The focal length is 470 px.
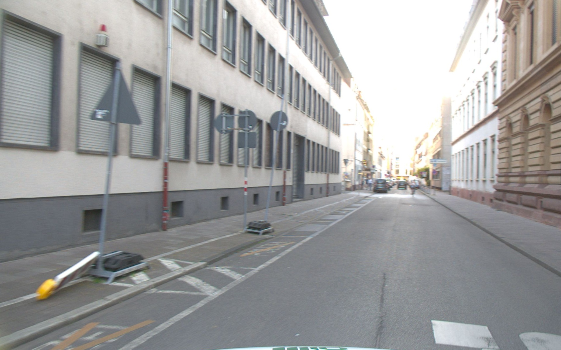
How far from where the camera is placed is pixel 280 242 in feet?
37.2

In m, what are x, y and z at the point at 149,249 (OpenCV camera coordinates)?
(-2.68, 1.45, 9.32)

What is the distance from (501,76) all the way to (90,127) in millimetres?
25242

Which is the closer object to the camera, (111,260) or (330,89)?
(111,260)

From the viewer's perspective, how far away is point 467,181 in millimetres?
41998

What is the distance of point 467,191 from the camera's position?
41.6 m

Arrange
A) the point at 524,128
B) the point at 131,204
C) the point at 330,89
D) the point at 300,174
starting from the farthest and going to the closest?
the point at 330,89, the point at 300,174, the point at 524,128, the point at 131,204

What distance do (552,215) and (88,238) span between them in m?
15.2

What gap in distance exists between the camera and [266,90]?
70.4ft

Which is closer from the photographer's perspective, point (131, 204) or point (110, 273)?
point (110, 273)

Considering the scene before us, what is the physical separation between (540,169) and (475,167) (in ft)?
61.9

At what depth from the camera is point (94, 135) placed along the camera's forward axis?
32.0 ft

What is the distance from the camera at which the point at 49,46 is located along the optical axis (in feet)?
28.0

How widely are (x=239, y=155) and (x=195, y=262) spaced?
33.5ft

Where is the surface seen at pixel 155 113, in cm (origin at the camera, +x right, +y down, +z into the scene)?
(-333, -144, 1211)

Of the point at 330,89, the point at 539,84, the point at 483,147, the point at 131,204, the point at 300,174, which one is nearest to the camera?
the point at 131,204

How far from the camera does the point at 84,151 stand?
930 centimetres

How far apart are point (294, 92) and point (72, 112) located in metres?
18.7

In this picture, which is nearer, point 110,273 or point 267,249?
point 110,273

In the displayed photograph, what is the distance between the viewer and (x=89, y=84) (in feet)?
31.6

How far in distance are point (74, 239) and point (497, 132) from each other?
2628 centimetres

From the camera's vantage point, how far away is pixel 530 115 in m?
20.7

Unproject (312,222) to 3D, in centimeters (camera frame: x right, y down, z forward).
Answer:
(94, 168, 1640)
